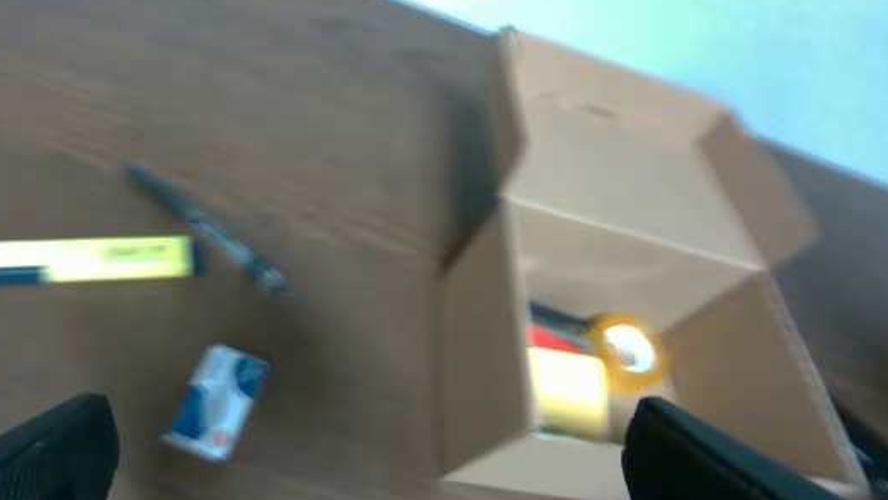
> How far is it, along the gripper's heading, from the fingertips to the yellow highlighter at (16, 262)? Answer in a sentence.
The axial distance from the jaws to the yellow highlighter at (16, 262) is 186 millimetres.
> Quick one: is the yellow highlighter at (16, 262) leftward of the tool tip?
yes
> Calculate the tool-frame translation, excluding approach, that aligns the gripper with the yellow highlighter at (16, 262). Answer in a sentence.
The sideways and vertical offset from the gripper's axis to the yellow highlighter at (16, 262) is 188 millimetres to the left and 74 millimetres down.
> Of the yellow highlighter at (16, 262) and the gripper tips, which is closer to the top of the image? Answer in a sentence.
The yellow highlighter at (16, 262) is nearer the top of the image than the gripper tips.
